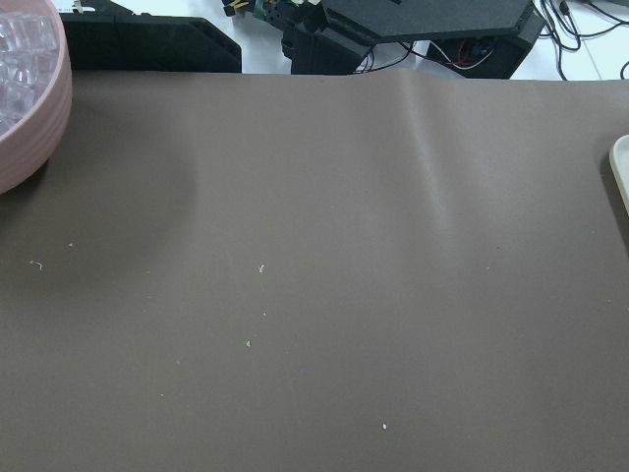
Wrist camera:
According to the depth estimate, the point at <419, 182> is 416 mm from the camera.
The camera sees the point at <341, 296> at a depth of 362 mm.
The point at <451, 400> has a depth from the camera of 340 mm.
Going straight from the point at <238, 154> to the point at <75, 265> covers 158 mm.
